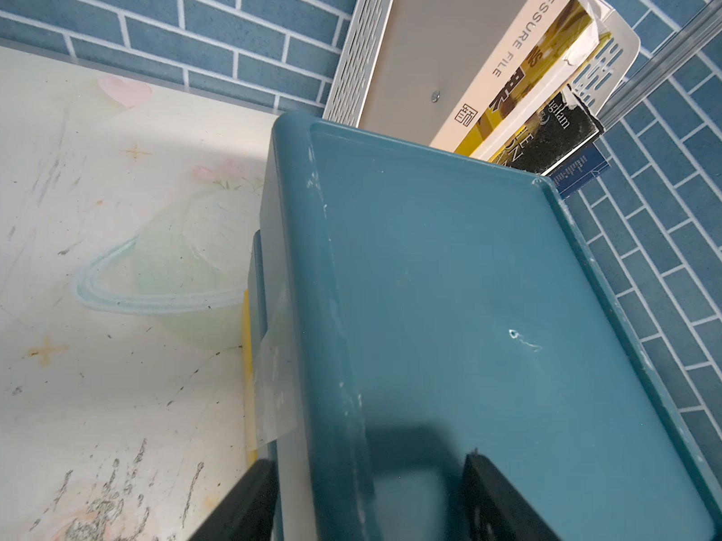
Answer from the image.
1. What depth does the camera see the spot at pixel (291, 66) at?
0.474 m.
2. Let me check the distance from the spot at pixel (141, 390) to the spot at pixel (470, 378).
0.278 m.
3. I'd like the distance from the camera to the spot at pixel (470, 378).
0.110 m.
4. Quick one: depth of the spot at pixel (340, 203)?
0.125 m.
5. Is the spot at pixel (632, 200) further away from the camera than the spot at pixel (717, 292)?
Yes.
